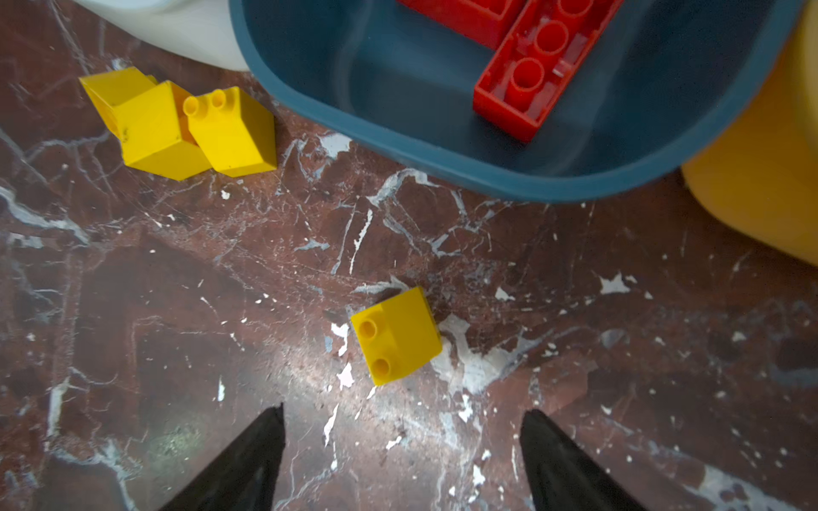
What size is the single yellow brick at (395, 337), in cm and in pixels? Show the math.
Actual span ≈ 3.7 cm
Edges: (362, 352), (435, 321)
Span in the image = √((435 − 362)² + (352 − 321)²) = 79 px
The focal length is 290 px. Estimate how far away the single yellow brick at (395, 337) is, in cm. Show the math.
Depth = focal length × actual span ÷ span in the image = 290 × 3.7 ÷ 79 = 13.6 cm
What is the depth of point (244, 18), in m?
0.099
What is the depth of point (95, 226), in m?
0.200
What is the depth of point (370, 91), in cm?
15.5
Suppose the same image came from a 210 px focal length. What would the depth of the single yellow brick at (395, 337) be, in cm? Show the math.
Depth = focal length × actual span ÷ span in the image = 210 × 3.7 ÷ 79 = 9.8 cm
